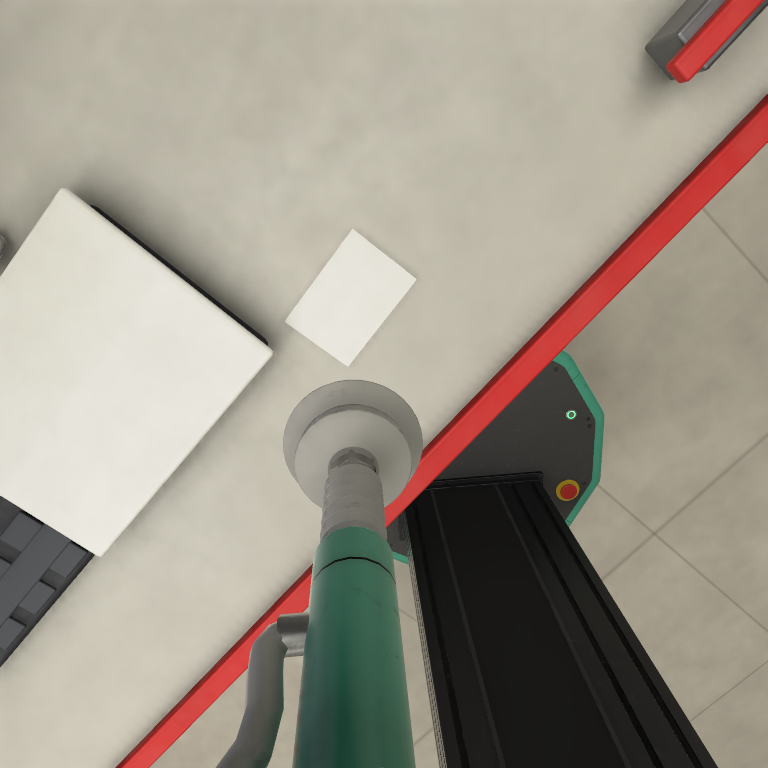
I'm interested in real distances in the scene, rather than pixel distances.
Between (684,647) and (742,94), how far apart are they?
64.99 inches

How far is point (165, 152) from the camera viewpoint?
1.521 ft

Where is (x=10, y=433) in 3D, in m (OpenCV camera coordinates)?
(-0.316, 0.042, 0.498)

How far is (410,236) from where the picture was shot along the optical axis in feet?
1.627

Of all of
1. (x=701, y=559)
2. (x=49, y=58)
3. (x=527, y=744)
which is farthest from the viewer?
(x=701, y=559)

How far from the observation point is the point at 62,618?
60.4cm

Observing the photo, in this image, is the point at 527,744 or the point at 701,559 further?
the point at 701,559

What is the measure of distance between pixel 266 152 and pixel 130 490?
31.2 cm

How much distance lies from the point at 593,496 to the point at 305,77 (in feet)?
4.272

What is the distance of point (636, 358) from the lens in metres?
1.370

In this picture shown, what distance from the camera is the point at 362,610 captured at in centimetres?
10.4

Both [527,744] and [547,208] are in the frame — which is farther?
[527,744]

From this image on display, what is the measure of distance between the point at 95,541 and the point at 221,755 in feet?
4.987

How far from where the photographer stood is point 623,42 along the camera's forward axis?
0.456 m

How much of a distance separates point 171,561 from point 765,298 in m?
1.369

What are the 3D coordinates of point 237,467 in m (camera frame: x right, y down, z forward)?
(-0.139, 0.079, 0.558)

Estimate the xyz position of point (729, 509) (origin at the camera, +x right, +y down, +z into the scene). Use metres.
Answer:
(0.897, 0.326, 1.524)

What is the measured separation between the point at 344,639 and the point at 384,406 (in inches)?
3.62

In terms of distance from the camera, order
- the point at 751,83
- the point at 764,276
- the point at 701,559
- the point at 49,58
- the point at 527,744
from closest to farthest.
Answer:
the point at 49,58 < the point at 751,83 < the point at 527,744 < the point at 764,276 < the point at 701,559

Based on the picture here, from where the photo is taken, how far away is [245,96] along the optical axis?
17.86 inches

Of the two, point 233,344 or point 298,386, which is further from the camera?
point 298,386

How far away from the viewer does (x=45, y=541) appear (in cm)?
54.2

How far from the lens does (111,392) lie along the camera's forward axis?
490 millimetres
